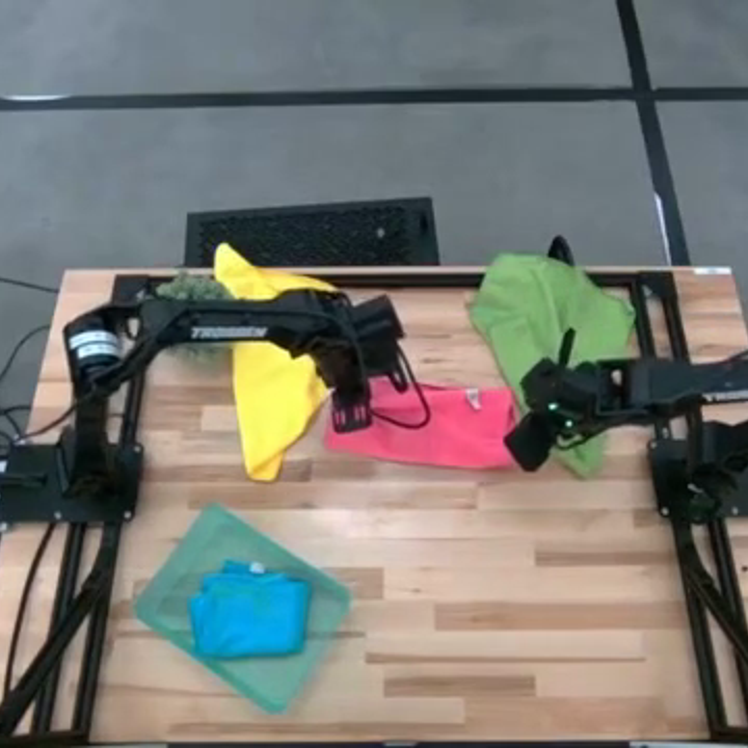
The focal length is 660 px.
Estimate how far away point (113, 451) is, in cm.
91.2
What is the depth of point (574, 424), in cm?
88.2
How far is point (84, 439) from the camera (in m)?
0.855
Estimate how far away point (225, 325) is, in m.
0.746
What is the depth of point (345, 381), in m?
0.945
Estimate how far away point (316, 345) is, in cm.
81.5
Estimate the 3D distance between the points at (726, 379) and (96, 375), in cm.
68.5
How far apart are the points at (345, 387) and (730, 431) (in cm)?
52.7
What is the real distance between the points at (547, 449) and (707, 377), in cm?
23.9
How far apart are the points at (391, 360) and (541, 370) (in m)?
0.216
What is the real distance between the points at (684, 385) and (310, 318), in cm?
44.1
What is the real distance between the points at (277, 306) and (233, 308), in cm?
5.5
